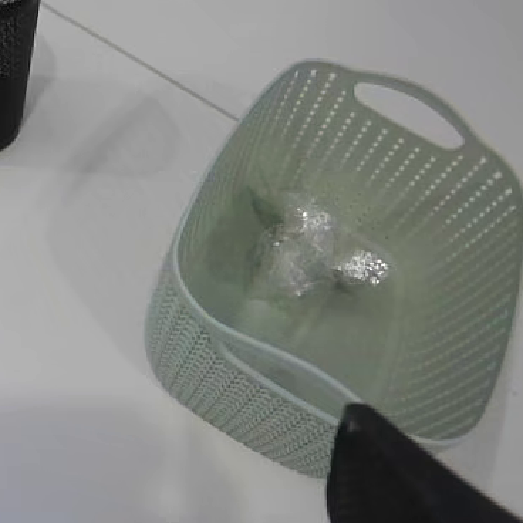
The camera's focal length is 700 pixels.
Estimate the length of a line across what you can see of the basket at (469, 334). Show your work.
True size ≈ 21.9 cm
Edge pixels: (263, 454), (440, 100)
Apparent size = √((440 - 263)² + (454 - 100)²) = 396 px
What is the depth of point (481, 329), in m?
0.344
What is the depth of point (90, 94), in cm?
46.4
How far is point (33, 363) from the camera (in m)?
0.344
